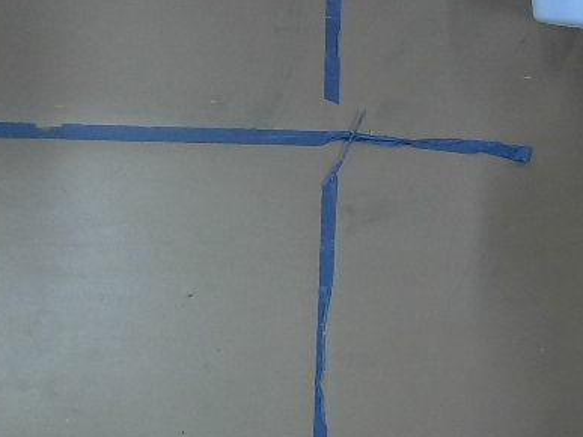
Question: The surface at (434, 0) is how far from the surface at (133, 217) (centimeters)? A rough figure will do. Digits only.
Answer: 24

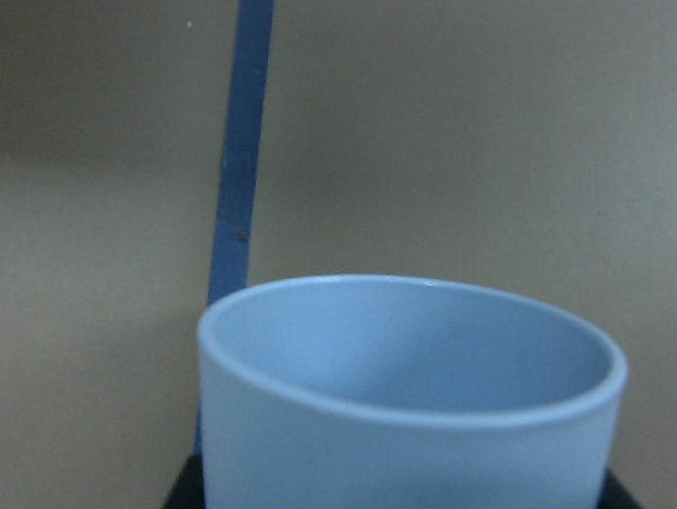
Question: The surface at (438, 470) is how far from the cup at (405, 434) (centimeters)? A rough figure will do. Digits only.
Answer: 1

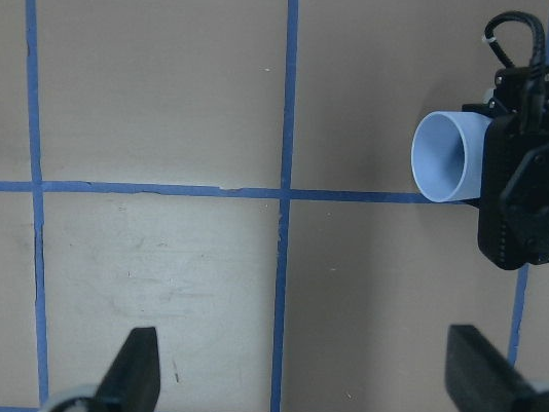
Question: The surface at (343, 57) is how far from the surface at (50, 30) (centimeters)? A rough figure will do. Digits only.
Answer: 27

